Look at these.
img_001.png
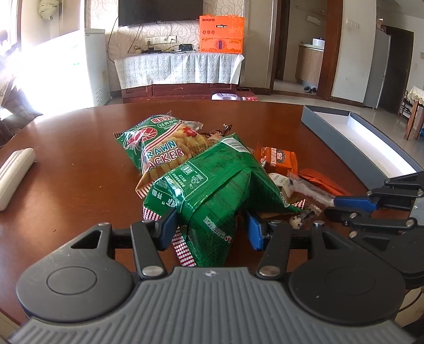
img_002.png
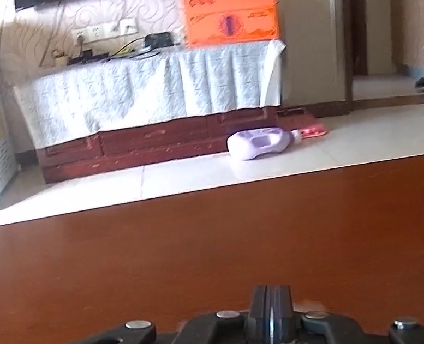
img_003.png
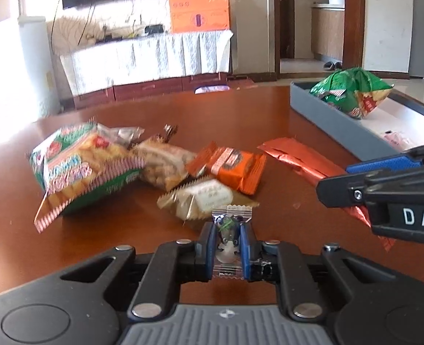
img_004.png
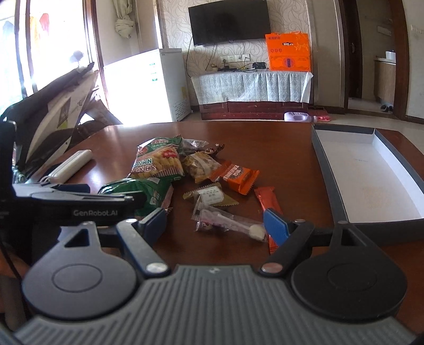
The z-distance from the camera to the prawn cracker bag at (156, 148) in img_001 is 9.0 inches.
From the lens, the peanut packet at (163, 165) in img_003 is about 10.5 inches away.
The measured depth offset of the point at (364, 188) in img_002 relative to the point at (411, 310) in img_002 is 6.9 inches.
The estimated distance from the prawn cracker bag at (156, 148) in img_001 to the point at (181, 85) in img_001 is 72.6 inches.
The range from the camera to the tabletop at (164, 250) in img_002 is 14.3 inches.
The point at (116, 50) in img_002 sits 86.1 inches from the camera.
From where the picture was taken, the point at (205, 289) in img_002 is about 11.9 inches away.
